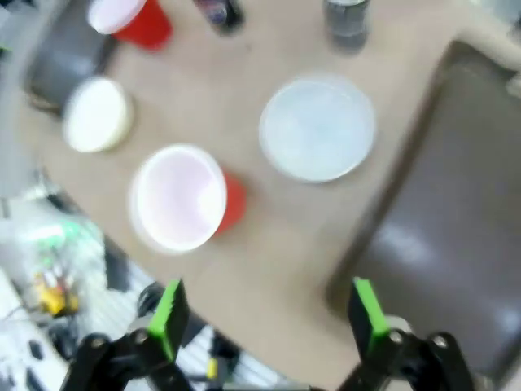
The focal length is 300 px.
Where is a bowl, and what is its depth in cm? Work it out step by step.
Position in the image: (317, 128)
Opposite edges: (317, 76), (317, 182)
Span in the image = 182 − 76 = 106 px
Actual span ≈ 11.6 cm
Distance = focal length × actual span ÷ span in the image = 300 × 11.6 ÷ 106 = 32.8 cm
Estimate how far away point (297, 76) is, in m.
0.346
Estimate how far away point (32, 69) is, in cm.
47.9
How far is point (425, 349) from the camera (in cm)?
8.4
